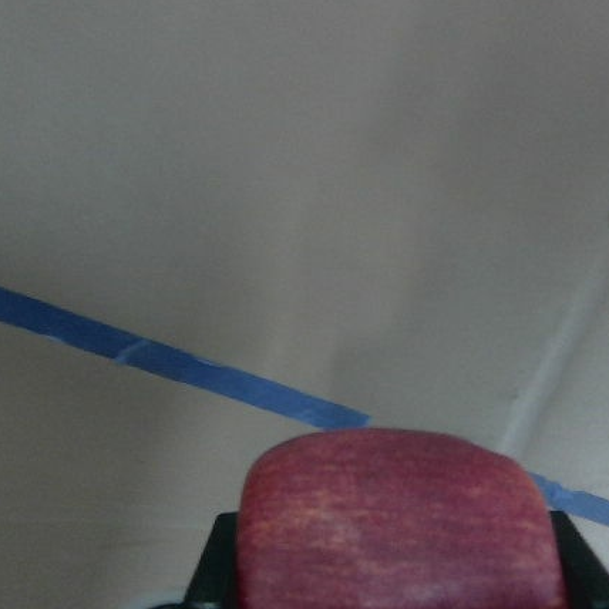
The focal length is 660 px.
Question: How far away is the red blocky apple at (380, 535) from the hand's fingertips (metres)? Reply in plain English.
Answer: From the fingertips, the distance to the red blocky apple at (380, 535) comes to 0.034 m.

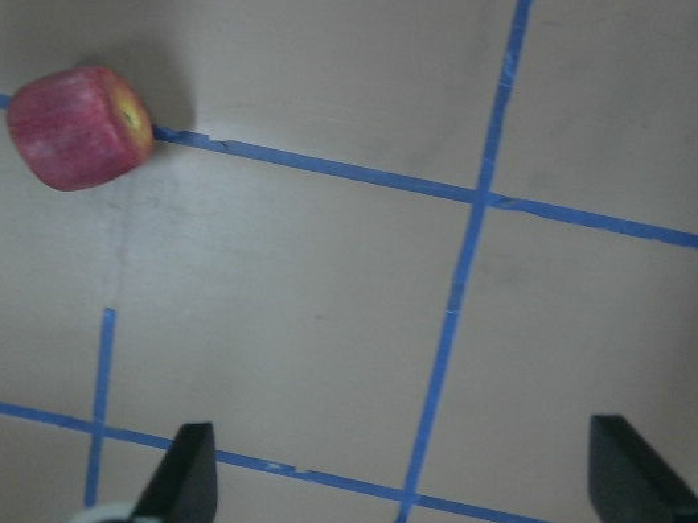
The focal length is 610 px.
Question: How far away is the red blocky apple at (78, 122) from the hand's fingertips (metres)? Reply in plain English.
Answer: From the fingertips, the distance to the red blocky apple at (78, 122) comes to 0.289 m.

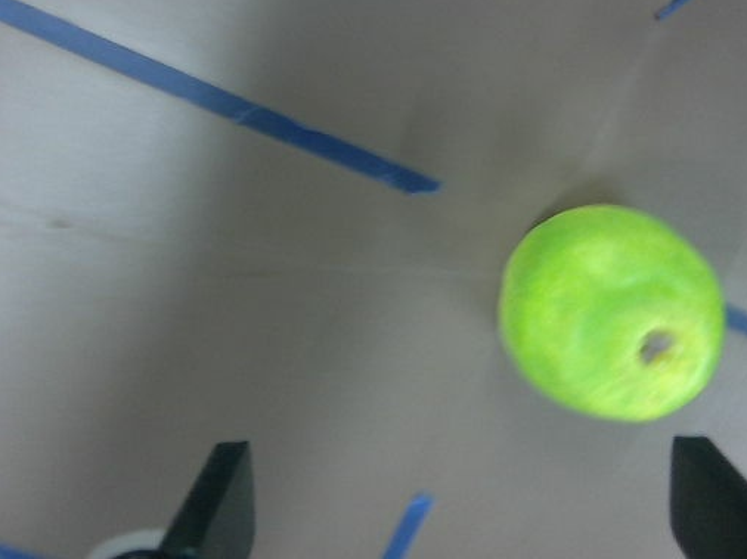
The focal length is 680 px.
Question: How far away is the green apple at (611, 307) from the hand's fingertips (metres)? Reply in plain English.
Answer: From the fingertips, the distance to the green apple at (611, 307) comes to 0.106 m.

